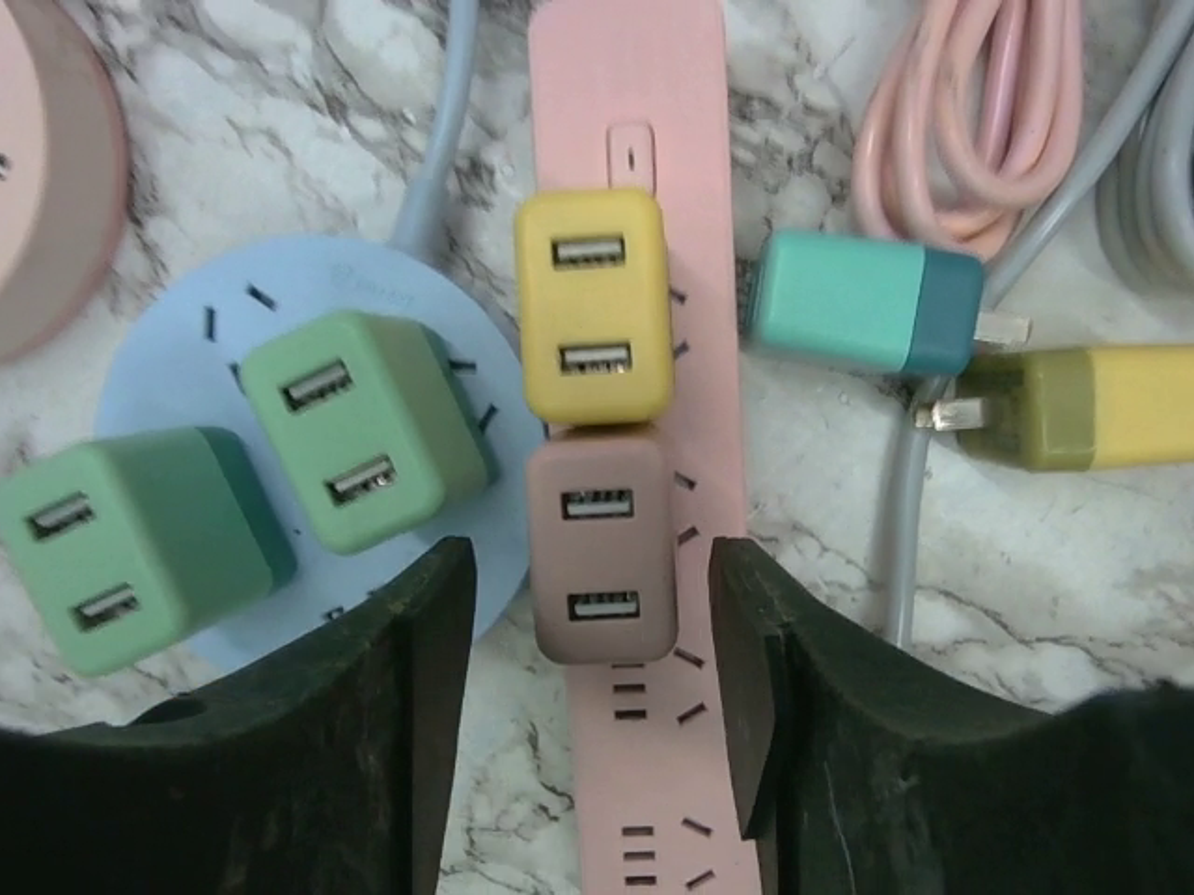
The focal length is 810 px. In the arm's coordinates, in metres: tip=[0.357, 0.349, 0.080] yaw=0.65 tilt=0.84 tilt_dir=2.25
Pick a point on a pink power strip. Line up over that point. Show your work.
Pink power strip: at (624, 55)
Going straight down, the gripper lands at: (595, 552)
Error right in the picture ≈ 0.005 m
Error up in the picture ≈ 0.106 m
Picture right, in the arm's axes = (cos(yaw), sin(yaw)) = (cos(0.65), sin(0.65)) = (0.796, 0.605)
Picture up, in the arm's axes = (-sin(yaw), cos(yaw)) = (-0.605, 0.796)
Move = error right * picture right + error up * picture up = 0.005 * (0.796, 0.605) + 0.106 * (-0.605, 0.796) = (-0.060, 0.087) m
Target = tip + move = (0.357, 0.349) + (-0.060, 0.087) = (0.297, 0.436) m
Length of the move = sqrt((-0.060)^2 + 0.087^2) = 0.106 m
Lined up before the move (within 0.02 m)? 0.106 >= 0.02, so no
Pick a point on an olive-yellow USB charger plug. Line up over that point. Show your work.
Olive-yellow USB charger plug: at (1118, 405)
Going straight down, the gripper lands at: (595, 552)
Error right in the picture ≈ 0.108 m
Error up in the picture ≈ 0.027 m
Picture right, in the arm's axes = (cos(yaw), sin(yaw)) = (cos(0.65), sin(0.65)) = (0.796, 0.605)
Picture up, in the arm's axes = (-sin(yaw), cos(yaw)) = (-0.605, 0.796)
Move = error right * picture right + error up * picture up = 0.108 * (0.796, 0.605) + 0.027 * (-0.605, 0.796) = (0.070, 0.087) m
Target = tip + move = (0.357, 0.349) + (0.070, 0.087) = (0.427, 0.436) m
Length of the move = sqrt(0.070^2 + 0.087^2) = 0.112 m
Lined up before the move (within 0.02 m)? 0.112 >= 0.02, so no
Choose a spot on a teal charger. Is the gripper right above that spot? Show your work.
Teal charger: at (866, 306)
Going straight down, the gripper lands at: (595, 552)
Error right in the picture ≈ 0.055 m
Error up in the picture ≈ 0.047 m
Picture right, in the arm's axes = (cos(yaw), sin(yaw)) = (cos(0.65), sin(0.65)) = (0.796, 0.605)
Picture up, in the arm's axes = (-sin(yaw), cos(yaw)) = (-0.605, 0.796)
Move = error right * picture right + error up * picture up = 0.055 * (0.796, 0.605) + 0.047 * (-0.605, 0.796) = (0.015, 0.071) m
Target = tip + move = (0.357, 0.349) + (0.015, 0.071) = (0.372, 0.420) m
Length of the move = sqrt(0.015^2 + 0.071^2) = 0.073 m
Lined up (within 0.02 m)? 0.073 >= 0.02, so no
